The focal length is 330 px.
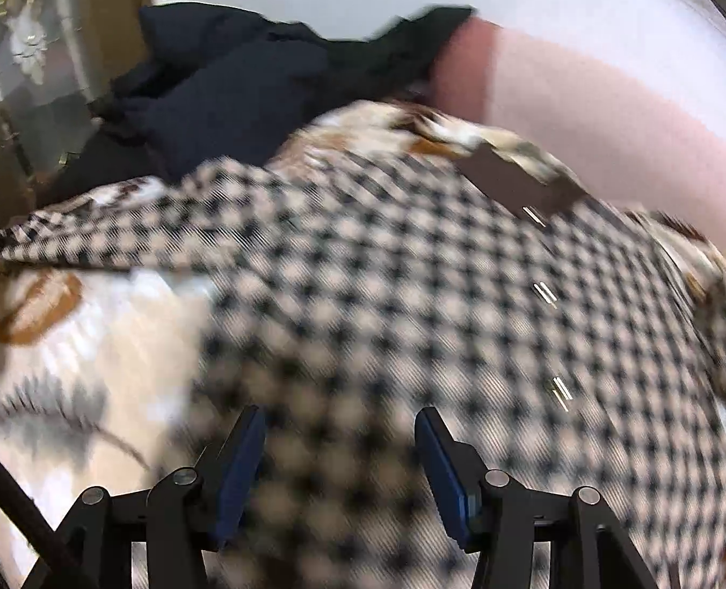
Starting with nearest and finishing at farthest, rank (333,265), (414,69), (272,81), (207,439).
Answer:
1. (207,439)
2. (333,265)
3. (272,81)
4. (414,69)

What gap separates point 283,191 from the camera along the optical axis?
290mm

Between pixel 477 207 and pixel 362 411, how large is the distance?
23.4 cm

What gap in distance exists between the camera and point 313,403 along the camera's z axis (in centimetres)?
16.2

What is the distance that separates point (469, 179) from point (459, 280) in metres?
0.165

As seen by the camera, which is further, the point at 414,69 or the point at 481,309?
the point at 414,69

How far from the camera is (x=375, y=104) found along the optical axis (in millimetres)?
395

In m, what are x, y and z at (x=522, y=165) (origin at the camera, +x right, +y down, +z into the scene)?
(0.220, -0.180, 0.390)

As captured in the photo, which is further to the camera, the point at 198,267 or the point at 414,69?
the point at 414,69

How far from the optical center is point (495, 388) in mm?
172

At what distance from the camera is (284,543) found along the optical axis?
112mm

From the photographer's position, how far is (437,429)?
0.329 ft

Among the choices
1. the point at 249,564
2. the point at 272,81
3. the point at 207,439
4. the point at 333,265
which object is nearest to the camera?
the point at 249,564

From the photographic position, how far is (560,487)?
0.132m

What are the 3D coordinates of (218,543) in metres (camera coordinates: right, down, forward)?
(-0.032, 0.057, 0.054)

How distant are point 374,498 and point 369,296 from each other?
12.5 centimetres

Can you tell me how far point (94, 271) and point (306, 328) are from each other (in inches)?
8.13

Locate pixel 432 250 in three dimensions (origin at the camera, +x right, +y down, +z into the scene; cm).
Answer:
(5.4, -3.5, 25.4)

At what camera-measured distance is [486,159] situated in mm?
341

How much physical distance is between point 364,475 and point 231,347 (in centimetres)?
10.3

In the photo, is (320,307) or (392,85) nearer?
(320,307)

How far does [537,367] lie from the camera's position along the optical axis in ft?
0.597

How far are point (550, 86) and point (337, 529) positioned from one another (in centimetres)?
58.5
